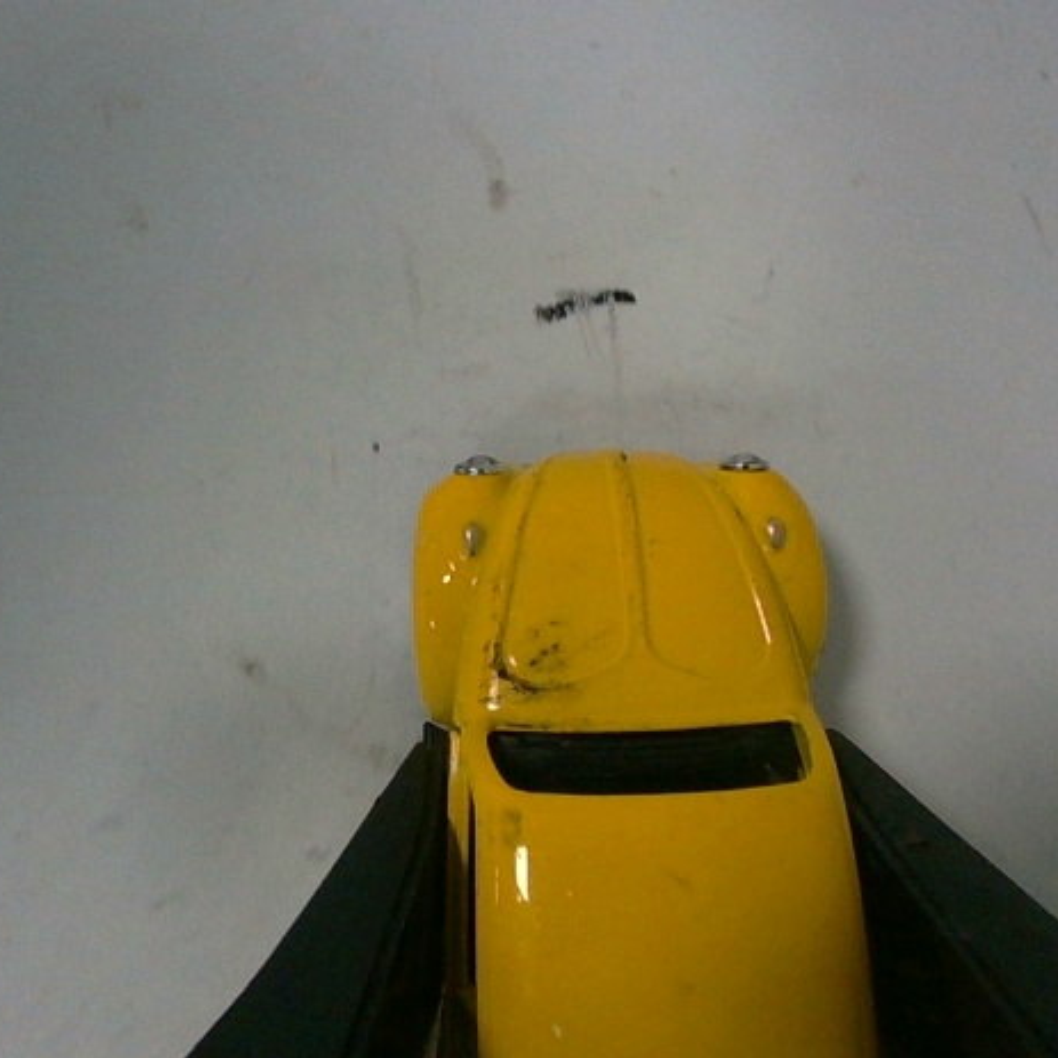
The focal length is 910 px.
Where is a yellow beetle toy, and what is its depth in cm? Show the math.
Position in the image: (634, 757)
Endpoints: (449, 787), (834, 769)
Apparent size = sqrt((834 - 449)^2 + (787 - 769)^2) = 385 px
Real size ≈ 3.6 cm
Depth = focal length * real size / apparent size = 910 * 3.6 / 385 = 8.5 cm
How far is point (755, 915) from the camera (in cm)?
7.8
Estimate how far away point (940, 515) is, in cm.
13.2
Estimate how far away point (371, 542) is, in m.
0.125
